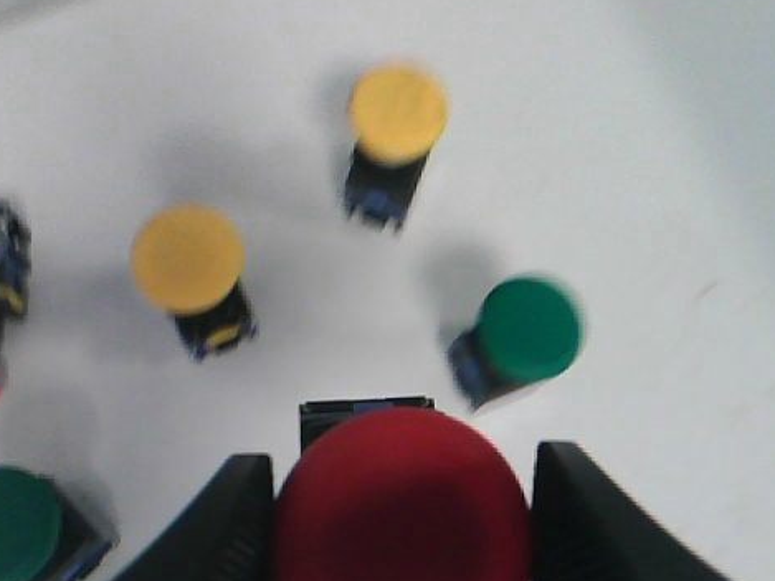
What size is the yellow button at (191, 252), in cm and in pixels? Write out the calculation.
Physical size ≈ 3.9 cm
Endpoints: (147, 297), (227, 218)
Apparent size = sqrt((227 - 147)^2 + (297 - 218)^2) = 112 px
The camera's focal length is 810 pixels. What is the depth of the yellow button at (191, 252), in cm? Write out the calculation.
Depth = focal length * physical size / apparent size = 810 * 3.9 / 112 = 28.2 cm
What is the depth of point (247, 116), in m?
0.391
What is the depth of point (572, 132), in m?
0.404
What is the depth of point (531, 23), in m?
0.420
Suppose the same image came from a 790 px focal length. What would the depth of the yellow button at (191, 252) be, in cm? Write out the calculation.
Depth = focal length * physical size / apparent size = 790 * 3.9 / 112 = 27.5 cm
